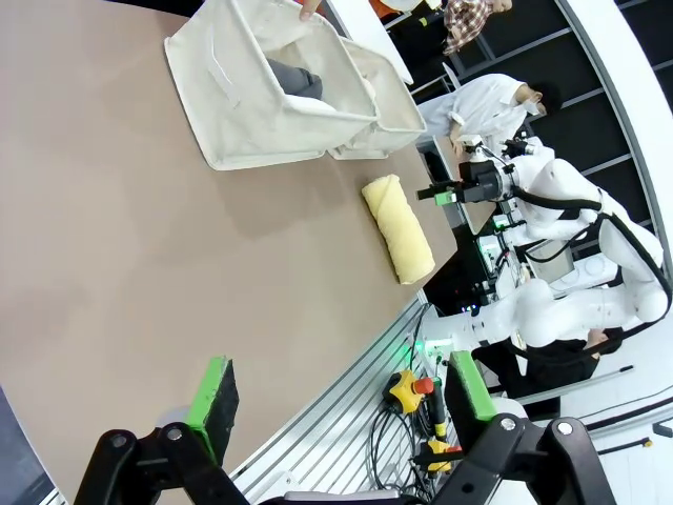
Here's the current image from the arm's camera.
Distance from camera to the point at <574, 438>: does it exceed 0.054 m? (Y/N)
Y.
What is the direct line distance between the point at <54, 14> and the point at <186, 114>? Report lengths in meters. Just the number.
0.232
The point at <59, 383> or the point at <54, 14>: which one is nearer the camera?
point at <59, 383>
